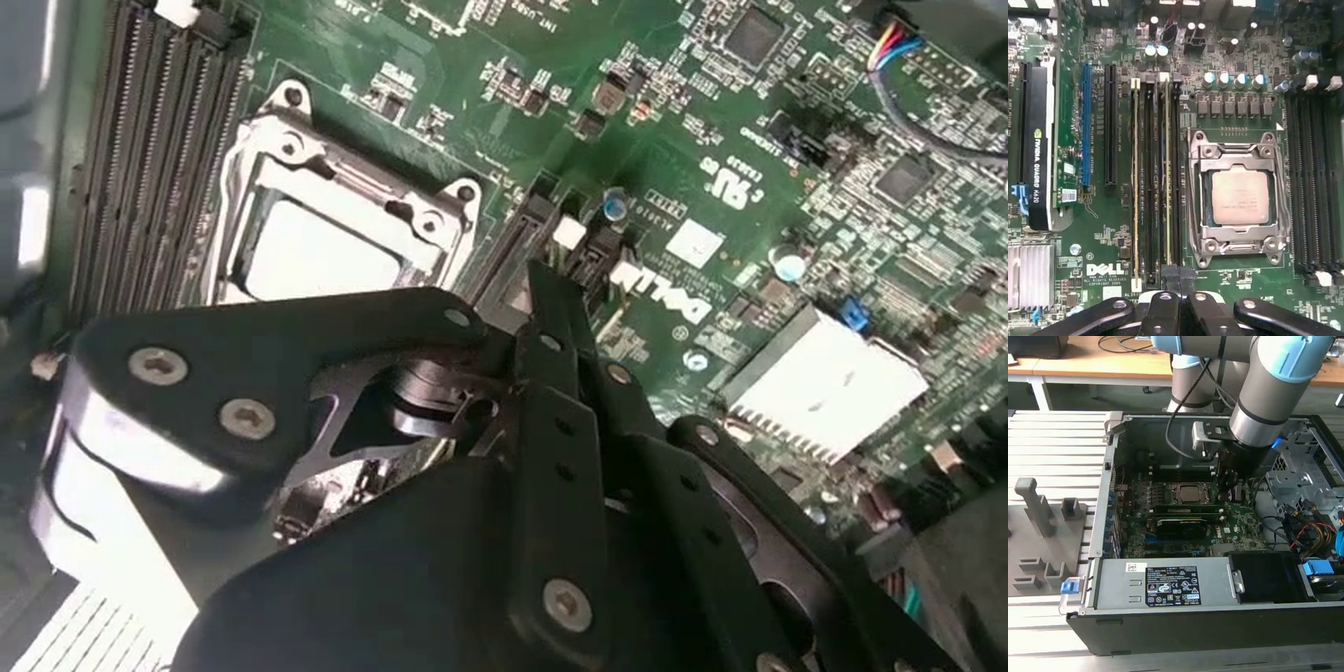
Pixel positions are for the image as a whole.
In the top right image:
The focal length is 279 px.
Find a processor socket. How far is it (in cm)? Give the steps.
Pixel: (1239, 198)
Endpoints: (1238, 144), (1238, 254)
Span in the image = 254 - 144 = 110 px
Actual span ≈ 8.3 cm
Distance from the camera = focal length * actual span / span in the image = 279 * 8.3 / 110 = 21.1 cm
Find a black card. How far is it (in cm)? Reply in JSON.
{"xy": [1039, 140], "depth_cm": 13.6}
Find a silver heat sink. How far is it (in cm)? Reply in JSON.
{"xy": [1018, 276], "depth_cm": 18.6}
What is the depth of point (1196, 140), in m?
0.21
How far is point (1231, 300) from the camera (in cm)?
20.7
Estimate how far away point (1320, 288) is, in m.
0.21
